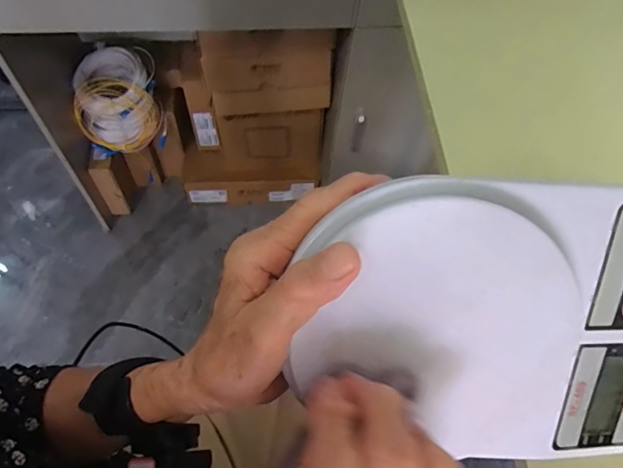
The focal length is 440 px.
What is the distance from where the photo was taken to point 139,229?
3.918 ft

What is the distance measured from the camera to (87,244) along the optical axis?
45.92 inches

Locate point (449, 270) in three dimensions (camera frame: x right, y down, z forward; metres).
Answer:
(0.064, 0.018, 0.215)

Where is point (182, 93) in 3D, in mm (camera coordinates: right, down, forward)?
(-330, -351, 1137)

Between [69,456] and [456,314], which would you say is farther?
[69,456]

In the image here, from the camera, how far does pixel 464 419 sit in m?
0.232

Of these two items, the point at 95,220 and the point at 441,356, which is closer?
the point at 441,356

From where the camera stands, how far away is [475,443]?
23.8cm

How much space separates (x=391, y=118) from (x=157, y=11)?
461 mm

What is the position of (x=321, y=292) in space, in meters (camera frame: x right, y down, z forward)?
(0.004, 0.026, 0.195)

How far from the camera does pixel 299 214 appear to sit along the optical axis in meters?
0.228

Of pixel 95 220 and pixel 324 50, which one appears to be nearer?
pixel 324 50

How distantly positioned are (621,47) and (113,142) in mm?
972

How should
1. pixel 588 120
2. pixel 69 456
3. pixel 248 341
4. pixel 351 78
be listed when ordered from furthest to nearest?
pixel 351 78, pixel 588 120, pixel 69 456, pixel 248 341

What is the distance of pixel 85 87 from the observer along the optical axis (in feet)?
3.281

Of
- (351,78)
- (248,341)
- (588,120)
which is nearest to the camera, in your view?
(248,341)

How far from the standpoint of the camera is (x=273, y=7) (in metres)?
0.757

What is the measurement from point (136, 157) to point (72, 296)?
0.396 meters

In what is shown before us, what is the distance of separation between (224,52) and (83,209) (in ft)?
2.051

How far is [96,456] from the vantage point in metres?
0.311

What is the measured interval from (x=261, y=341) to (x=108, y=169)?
3.412 ft

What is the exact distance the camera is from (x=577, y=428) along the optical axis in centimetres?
26.0

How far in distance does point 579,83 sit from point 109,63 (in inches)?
38.13
